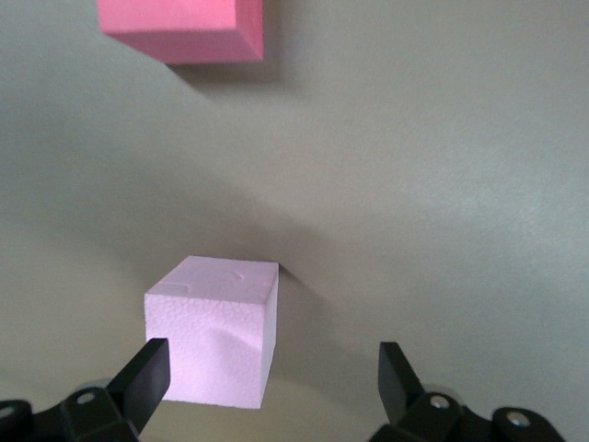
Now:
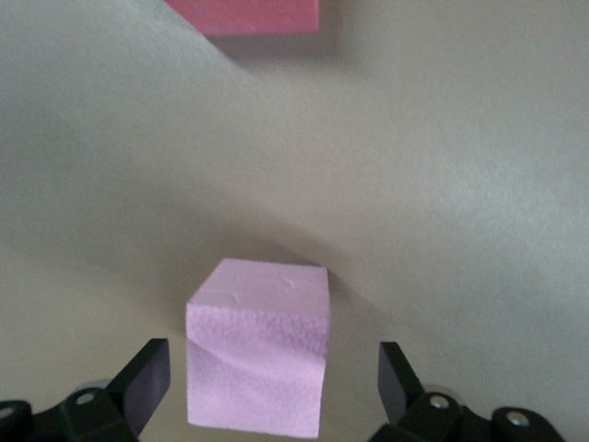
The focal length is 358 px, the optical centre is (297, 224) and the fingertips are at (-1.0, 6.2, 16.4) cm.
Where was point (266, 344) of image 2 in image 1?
[212, 326]
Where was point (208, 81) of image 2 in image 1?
[170, 103]
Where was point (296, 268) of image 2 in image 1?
[251, 263]
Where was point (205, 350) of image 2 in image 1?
[161, 332]
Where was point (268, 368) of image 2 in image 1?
[213, 348]
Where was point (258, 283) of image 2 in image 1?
[212, 276]
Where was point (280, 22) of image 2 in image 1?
[227, 55]
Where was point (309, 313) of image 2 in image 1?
[248, 301]
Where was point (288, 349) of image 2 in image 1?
[231, 331]
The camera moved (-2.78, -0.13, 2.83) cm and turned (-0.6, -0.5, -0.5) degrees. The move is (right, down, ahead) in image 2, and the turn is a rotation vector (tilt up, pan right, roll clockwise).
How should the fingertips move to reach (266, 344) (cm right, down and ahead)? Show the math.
Same point in image 1: (212, 326)
Lens distortion: small
Corrected for the turn = (212, 326) rotated by (0.6, 0.5, 0.5) degrees = (215, 321)
Parallax in x = 215 − 266 = -51 px
Pixels from centre = 215 − 297 = -82 px
Depth = (focal length × move right − pixels from centre × move ahead) ÷ parallax = (358 × (-2.78) − (-82) × 2.83) ÷ (-51) = (-995.24 − (-232.06)) ÷ (-51) = -763.18 ÷ (-51) = 15.0 cm
Right of the camera = (x − centre x) × depth ÷ focal length = (266 − 297) × 15.0 ÷ 358 = -1.3 cm
Down from the camera = (y − centre y) × depth ÷ focal length = (344 − 224) × 15.0 ÷ 358 = 5.0 cm
From the fingertips = (right, down, depth) − fingertips = (-1.3, 5.0, 15.0) − (-1.0, 6.2, 16.4) = (-0.3, -1.2, -1.4) cm
If I closed now, would that point be between the fingertips? maybe
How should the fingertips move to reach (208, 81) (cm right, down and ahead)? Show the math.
Same point in image 1: (170, 103)
Lens distortion: small
Corrected for the turn = (170, 103) rotated by (0.6, 0.5, 0.5) degrees = (174, 98)
Parallax in x = 174 − 208 = -34 px
Pixels from centre = 174 − 297 = -123 px
Depth = (focal length × move right − pixels from centre × move ahead) ÷ parallax = (358 × (-2.78) − (-123) × 2.83) ÷ (-34) = (-995.24 − (-348.09)) ÷ (-34) = -647.15 ÷ (-34) = 19.0 cm
Right of the camera = (x − centre x) × depth ÷ focal length = (208 − 297) × 19.0 ÷ 358 = -4.7 cm
Down from the camera = (y − centre y) × depth ÷ focal length = (81 − 224) × 19.0 ÷ 358 = -7.6 cm
From the fingertips = (right, down, depth) − fingertips = (-4.7, -7.6, 19.0) − (-1.0, 6.2, 16.4) = (-3.7, -13.8, 2.6) cm
If I closed now, would that point be between the fingertips? no
